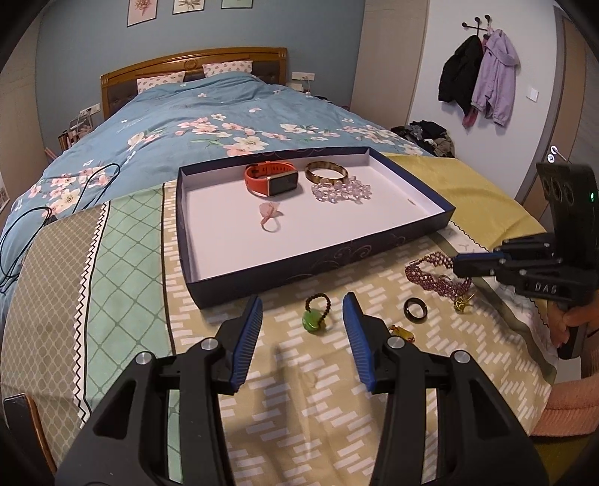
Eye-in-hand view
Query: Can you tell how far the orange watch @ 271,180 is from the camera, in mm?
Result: 246mm.
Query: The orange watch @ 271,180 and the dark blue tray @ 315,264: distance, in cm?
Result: 11.9cm.
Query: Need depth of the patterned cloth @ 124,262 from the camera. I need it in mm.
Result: 169mm.
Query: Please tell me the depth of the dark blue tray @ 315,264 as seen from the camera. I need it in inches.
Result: 6.8in.
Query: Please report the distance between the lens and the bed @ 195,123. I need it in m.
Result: 0.626m.
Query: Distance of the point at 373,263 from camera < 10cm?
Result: No.
